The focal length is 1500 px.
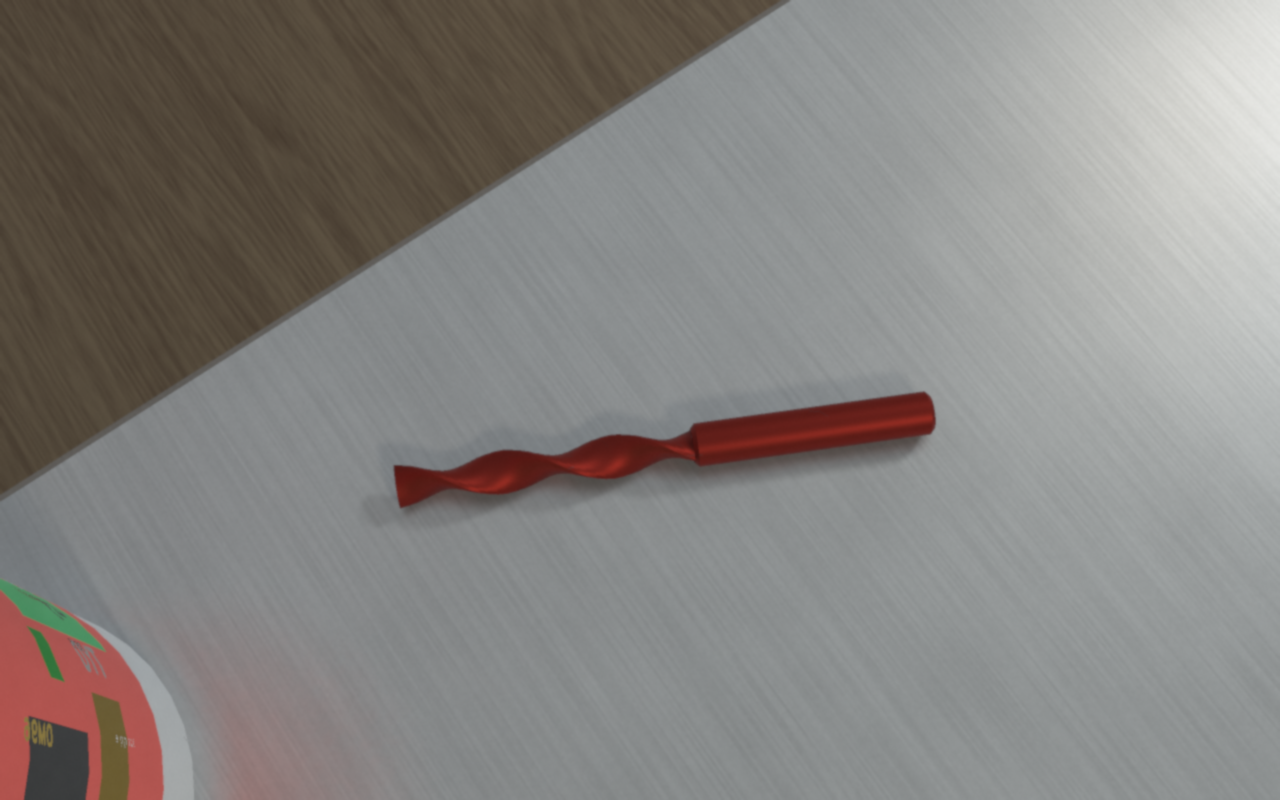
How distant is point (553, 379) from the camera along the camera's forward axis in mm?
249

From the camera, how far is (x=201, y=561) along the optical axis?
0.788 ft

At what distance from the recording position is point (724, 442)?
23.8cm

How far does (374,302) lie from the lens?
0.254 m

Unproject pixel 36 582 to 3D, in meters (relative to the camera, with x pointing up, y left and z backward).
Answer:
(-0.029, 0.096, -0.240)

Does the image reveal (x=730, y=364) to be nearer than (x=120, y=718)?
No

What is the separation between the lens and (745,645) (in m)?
0.235

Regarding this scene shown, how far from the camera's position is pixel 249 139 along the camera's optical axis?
1.040 meters

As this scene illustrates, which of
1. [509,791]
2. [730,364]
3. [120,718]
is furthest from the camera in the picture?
[730,364]

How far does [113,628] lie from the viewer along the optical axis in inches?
9.33

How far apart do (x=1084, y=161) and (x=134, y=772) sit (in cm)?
18.2

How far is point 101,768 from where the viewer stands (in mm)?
191

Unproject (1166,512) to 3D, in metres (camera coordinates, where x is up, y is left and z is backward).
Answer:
(-0.018, -0.085, -0.241)

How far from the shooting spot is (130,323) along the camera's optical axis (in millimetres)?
998

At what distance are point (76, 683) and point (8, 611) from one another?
0.015 metres

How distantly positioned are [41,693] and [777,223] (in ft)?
0.460

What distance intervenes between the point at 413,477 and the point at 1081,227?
0.121 meters

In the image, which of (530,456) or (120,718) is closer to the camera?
(120,718)

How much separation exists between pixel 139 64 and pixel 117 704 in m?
0.945

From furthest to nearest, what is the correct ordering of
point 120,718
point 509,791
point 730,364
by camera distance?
1. point 730,364
2. point 509,791
3. point 120,718

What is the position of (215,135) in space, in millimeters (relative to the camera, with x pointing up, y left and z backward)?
(184, 295, -1042)

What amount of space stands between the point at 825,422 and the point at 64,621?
0.116m
